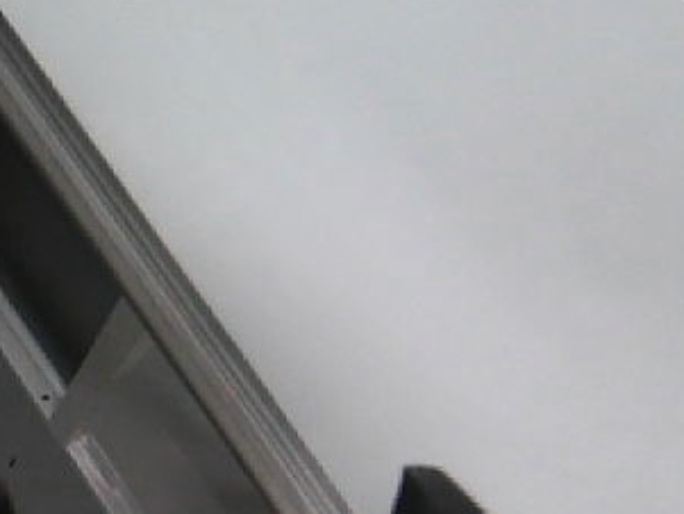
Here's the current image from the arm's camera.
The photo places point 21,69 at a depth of 32cm.
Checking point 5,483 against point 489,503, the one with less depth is point 489,503.
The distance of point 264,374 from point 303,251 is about 4cm.
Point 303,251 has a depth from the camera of 30cm.
